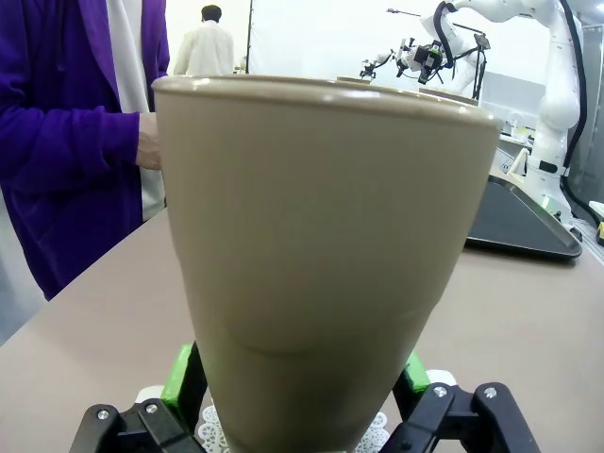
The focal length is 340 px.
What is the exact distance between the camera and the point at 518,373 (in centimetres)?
19.2

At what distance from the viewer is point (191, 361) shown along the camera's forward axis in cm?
12.0

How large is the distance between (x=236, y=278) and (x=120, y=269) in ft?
0.815

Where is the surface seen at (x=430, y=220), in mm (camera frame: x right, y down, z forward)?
(26, -3, 62)

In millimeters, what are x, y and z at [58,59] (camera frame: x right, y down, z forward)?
(-348, -254, 367)

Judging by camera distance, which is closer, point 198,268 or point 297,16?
point 198,268

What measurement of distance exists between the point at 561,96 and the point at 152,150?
909 mm

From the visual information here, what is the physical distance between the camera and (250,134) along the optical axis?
0.172 ft

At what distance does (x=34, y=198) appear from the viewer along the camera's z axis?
1.389 ft

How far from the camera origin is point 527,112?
2.124 metres

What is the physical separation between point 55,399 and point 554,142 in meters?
1.051

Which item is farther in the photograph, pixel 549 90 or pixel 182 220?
pixel 549 90

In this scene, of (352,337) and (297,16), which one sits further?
(297,16)

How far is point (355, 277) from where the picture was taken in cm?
6.5

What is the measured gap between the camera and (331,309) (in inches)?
2.68

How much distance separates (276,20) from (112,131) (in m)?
3.284

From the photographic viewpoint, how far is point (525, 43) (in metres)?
2.660
